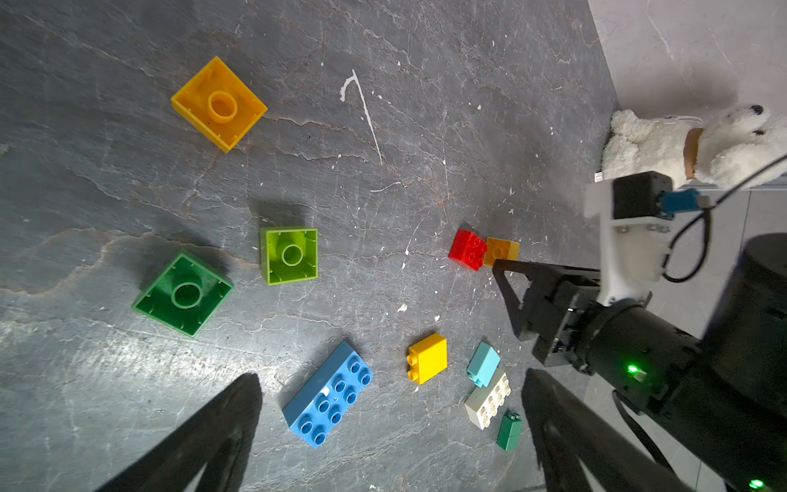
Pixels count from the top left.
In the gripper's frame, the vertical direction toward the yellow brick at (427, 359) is down.
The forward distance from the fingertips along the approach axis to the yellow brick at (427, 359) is 5.0 inches.
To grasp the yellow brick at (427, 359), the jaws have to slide right.
